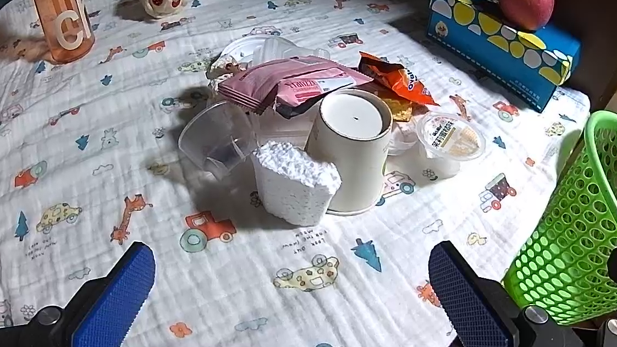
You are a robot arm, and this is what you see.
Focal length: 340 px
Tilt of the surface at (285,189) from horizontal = 90 deg
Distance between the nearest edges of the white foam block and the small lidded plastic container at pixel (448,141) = 104 mm
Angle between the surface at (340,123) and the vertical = 78 deg
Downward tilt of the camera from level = 53 deg
